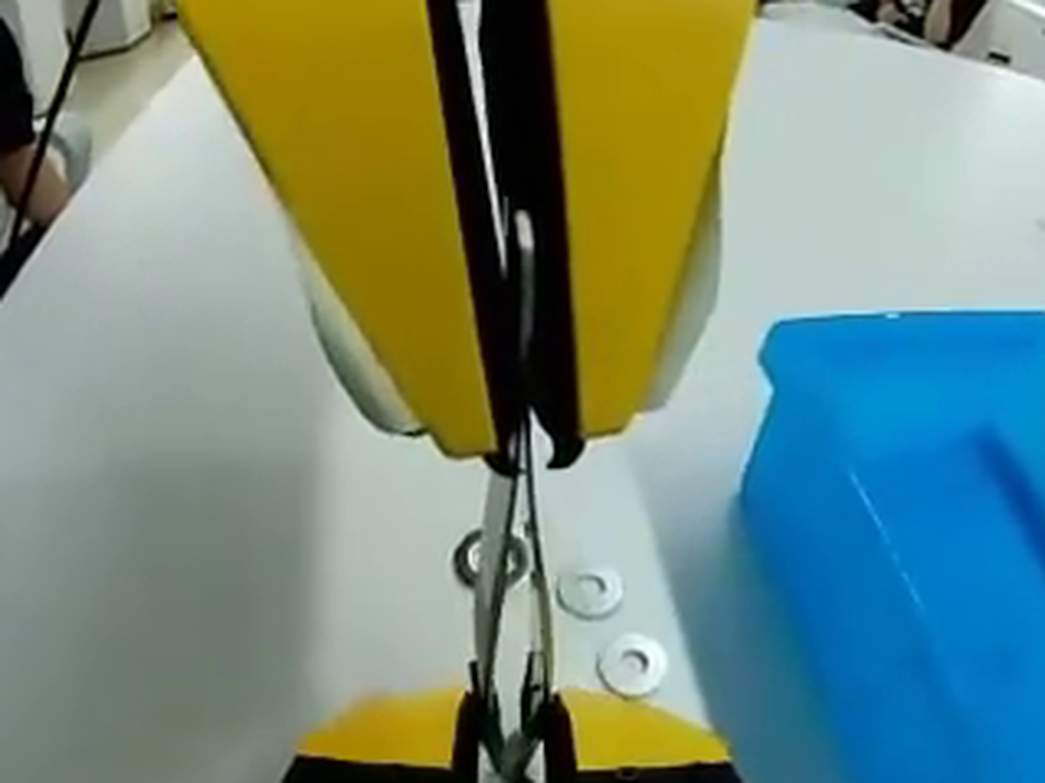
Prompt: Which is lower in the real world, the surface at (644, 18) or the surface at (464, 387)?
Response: the surface at (464, 387)

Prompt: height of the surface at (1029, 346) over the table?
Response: about 44 mm

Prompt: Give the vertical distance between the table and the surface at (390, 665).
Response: about 0 mm

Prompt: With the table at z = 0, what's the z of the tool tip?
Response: about 16 mm

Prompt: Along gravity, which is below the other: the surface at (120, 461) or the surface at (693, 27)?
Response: the surface at (120, 461)

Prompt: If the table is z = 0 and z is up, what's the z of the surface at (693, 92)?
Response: about 129 mm

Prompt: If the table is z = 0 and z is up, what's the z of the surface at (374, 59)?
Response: about 132 mm

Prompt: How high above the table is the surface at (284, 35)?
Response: about 134 mm

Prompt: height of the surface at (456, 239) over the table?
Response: about 119 mm

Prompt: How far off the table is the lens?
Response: about 146 mm

